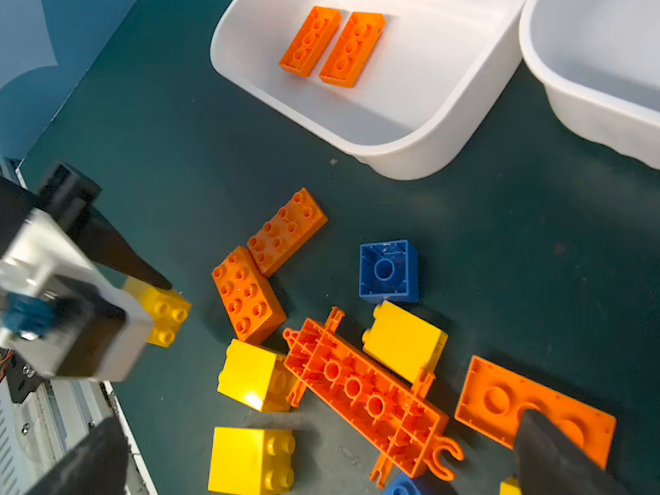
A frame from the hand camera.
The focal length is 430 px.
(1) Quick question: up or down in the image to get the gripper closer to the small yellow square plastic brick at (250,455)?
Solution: Down
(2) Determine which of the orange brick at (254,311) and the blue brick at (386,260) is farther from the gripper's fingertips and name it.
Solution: The orange brick
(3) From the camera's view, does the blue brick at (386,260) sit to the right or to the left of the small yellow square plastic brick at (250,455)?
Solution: Right
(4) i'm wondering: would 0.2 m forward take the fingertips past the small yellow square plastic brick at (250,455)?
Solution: Yep
